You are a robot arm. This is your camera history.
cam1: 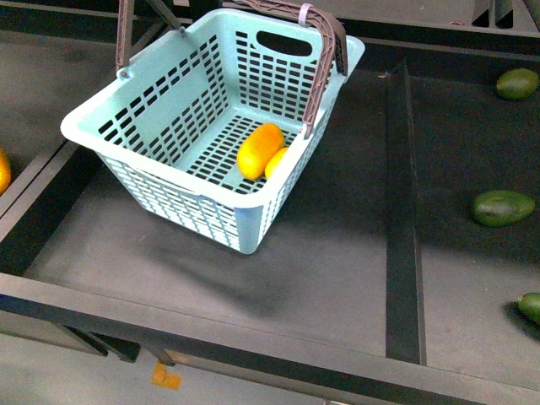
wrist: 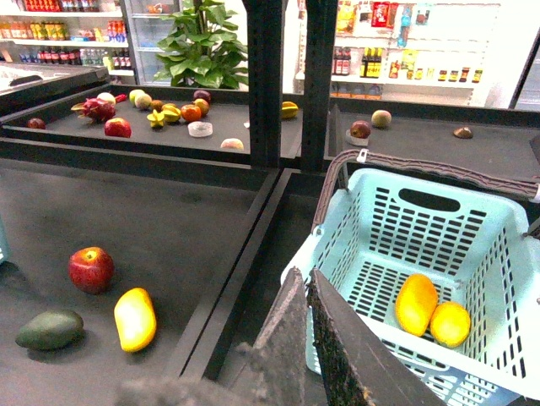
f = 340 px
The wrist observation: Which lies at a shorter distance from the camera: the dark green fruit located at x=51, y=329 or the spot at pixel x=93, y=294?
the dark green fruit located at x=51, y=329
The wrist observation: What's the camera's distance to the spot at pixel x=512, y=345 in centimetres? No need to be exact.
approximately 40 cm
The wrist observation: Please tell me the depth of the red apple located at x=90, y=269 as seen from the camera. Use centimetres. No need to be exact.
approximately 60 cm
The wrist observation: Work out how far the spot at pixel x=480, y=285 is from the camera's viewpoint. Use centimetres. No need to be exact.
approximately 56 cm
